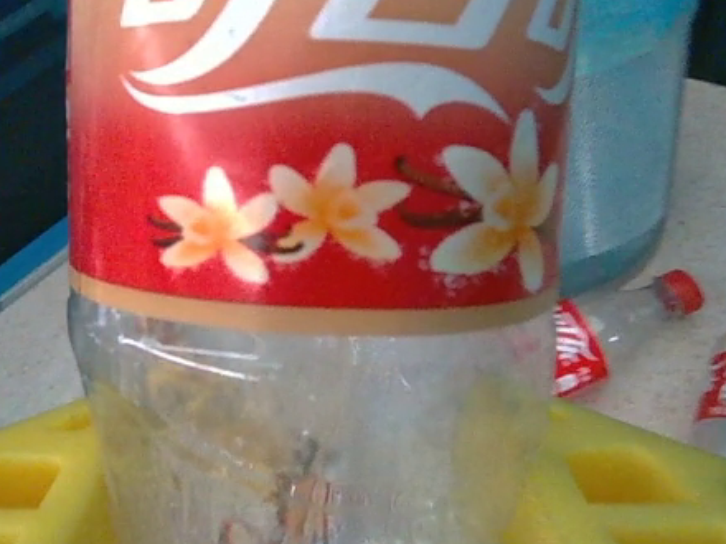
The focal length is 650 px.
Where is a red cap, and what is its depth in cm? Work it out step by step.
Position in the image: (682, 297)
Edge pixels: (670, 271), (691, 312)
Apparent size = √((691 − 670)² + (312 − 271)²) = 46 px
True size ≈ 2.9 cm
Depth = focal length × true size ÷ apparent size = 650 × 2.9 ÷ 46 = 41.0 cm
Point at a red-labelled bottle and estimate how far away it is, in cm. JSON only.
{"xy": [601, 328], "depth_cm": 41.6}
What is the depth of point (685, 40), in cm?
36.9
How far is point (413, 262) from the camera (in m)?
0.05
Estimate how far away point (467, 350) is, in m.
0.06
